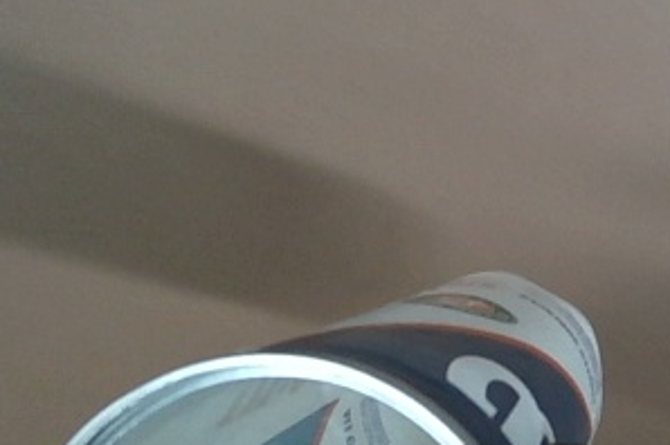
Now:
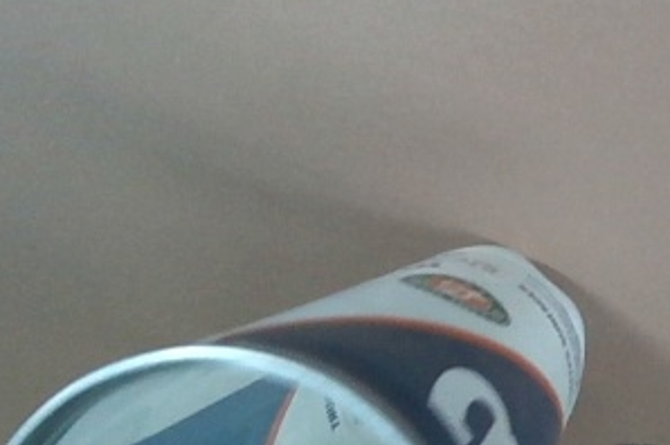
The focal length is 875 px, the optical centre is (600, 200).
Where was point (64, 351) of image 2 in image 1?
out of view
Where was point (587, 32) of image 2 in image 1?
[402, 14]
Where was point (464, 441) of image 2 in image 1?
moved
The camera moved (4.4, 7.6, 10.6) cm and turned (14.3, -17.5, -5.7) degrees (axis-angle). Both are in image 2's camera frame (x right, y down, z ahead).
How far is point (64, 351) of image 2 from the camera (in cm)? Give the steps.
Same point in image 1: out of view, so can't triangulate
Depth ≈ 34.6 cm
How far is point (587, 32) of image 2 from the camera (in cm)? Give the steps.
Same point in image 1: (402, 14)
Lens distortion: small
Without the rotation = (402, 14) rotated by (-14.3, 17.5, 5.7) degrees = (683, 233)
Disparity in y = 233 - 32 = 201 px
Pixels from centre = 233 - 200 = 33 px
Depth = (focal length * move down - pixels from centre * move ahead) / disparity = (875 * 7.6 - 33 * 10.6) / 201 = (6650 - 349.8) / 201 = 6300.2 / 201 = 31.3 cm
